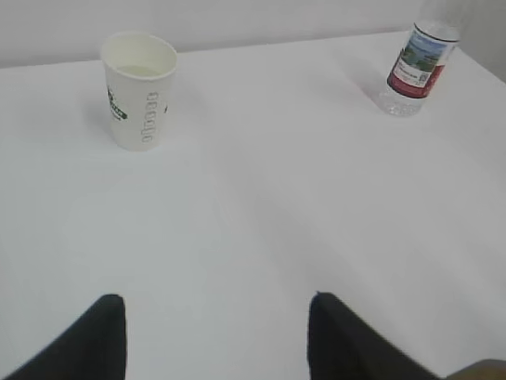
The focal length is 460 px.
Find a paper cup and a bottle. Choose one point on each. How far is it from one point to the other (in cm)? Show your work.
Paper cup: pixel (139, 60), depth ≈ 54.5 cm
Bottle: pixel (436, 32), depth ≈ 59.9 cm
Difference in the image plane ≈ 38.2 cm
Depth difference = 59.9 - 54.5 = 5.4 cm
Straight-line distance = sqrt(difference in the image plane^2 + depth difference^2) = sqrt(38.2^2 + 5.4^2) = 38.6 cm
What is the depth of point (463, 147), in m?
0.659
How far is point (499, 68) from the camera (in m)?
1.009
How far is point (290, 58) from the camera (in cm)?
76.1
